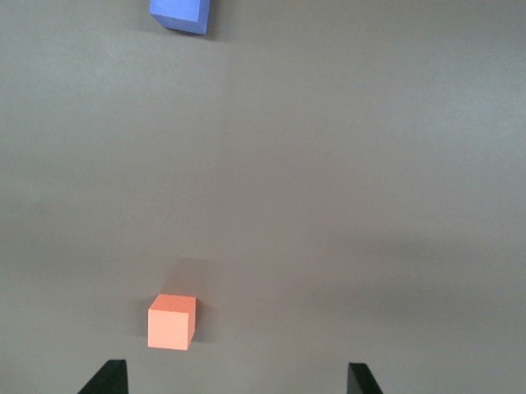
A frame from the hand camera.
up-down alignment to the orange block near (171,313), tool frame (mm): down 104
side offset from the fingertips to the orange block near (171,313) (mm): left 125
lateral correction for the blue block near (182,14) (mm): left 86
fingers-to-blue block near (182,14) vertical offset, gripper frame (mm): up 288
